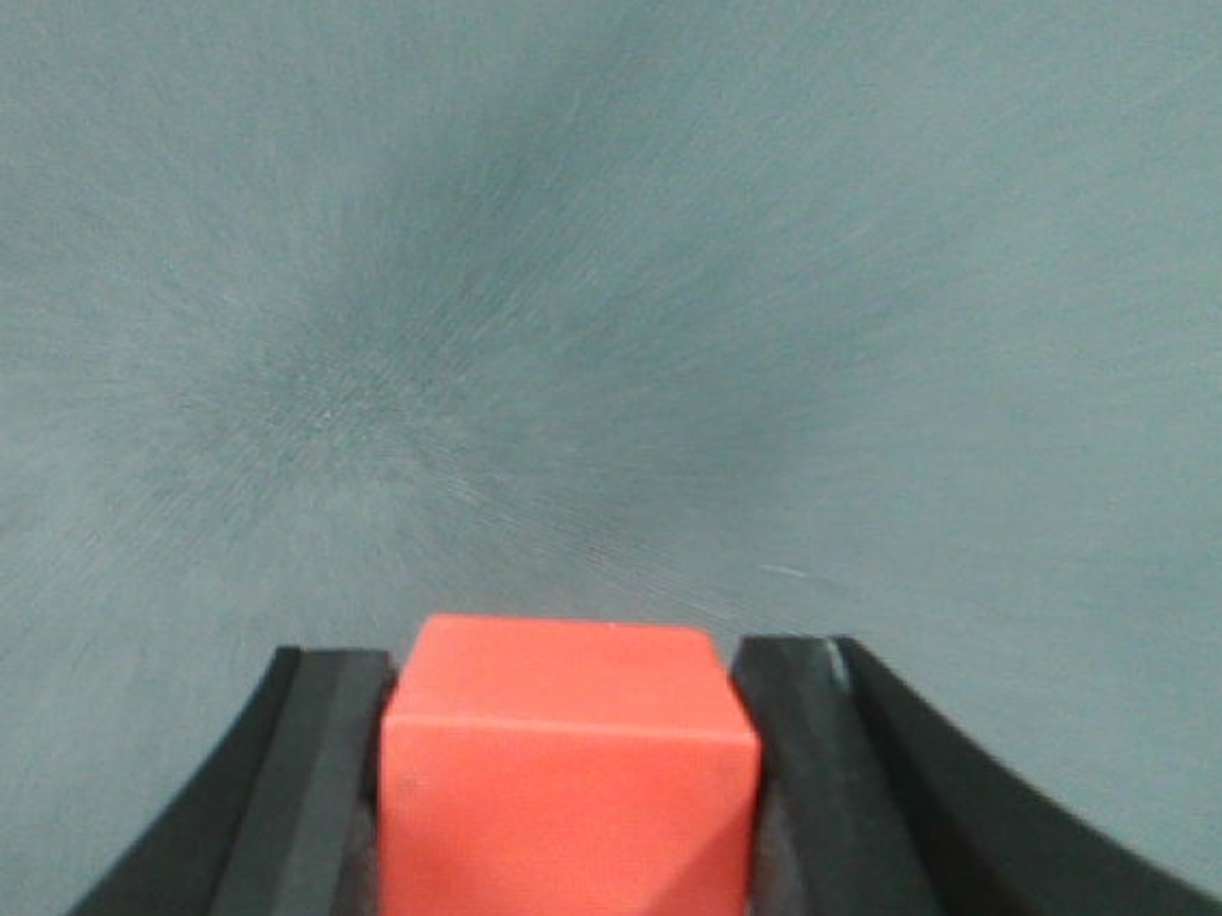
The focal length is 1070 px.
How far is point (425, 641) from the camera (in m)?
0.12
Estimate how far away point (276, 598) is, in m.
0.26
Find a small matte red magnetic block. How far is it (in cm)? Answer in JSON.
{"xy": [567, 764], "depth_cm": 9.7}
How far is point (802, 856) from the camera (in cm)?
8.3
